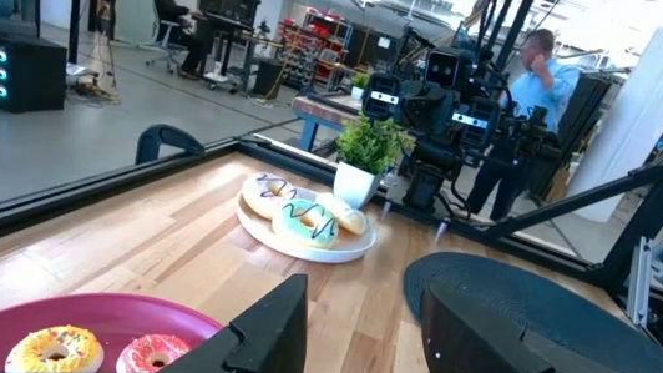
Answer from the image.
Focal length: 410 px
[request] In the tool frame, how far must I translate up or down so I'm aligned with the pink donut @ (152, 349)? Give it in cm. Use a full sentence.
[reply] The up/down offset of the pink donut @ (152, 349) from the tool axis, in the gripper's own frame, is 11.6 centimeters down.
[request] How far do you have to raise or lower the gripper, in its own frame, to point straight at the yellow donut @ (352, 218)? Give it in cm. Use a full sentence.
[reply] The TCP, moving up or down in the gripper's own frame to center on the yellow donut @ (352, 218), needs to go 12.0 centimeters down.
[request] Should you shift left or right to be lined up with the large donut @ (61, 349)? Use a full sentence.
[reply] Relative to my fingers, the large donut @ (61, 349) is on my left.
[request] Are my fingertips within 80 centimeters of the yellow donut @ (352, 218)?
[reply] yes
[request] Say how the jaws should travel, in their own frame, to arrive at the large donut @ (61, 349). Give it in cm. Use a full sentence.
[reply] The hand-frame displacement from the fingertips to the large donut @ (61, 349) is 18.1 centimeters left, 10.2 centimeters down and 11.1 centimeters forward.
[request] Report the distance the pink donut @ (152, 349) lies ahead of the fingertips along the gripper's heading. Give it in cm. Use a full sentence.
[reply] Projected onto the approach axis, the distance from the fingertips to the pink donut @ (152, 349) comes to 13.1 centimeters.
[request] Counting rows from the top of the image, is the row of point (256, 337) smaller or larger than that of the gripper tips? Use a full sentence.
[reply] The row number is larger for point (256, 337).
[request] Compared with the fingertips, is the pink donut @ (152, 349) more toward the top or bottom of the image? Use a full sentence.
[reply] The pink donut @ (152, 349) is nearer the bottom of the image than the fingertips.
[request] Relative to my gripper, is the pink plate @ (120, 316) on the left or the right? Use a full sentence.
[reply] To reach the pink plate @ (120, 316), the hand has to go left.
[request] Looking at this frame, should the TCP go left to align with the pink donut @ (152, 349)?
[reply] yes
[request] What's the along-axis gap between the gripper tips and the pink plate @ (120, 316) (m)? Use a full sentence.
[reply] The remaining forward travel before the fingers are even with the pink plate @ (120, 316) is 0.160 meters.
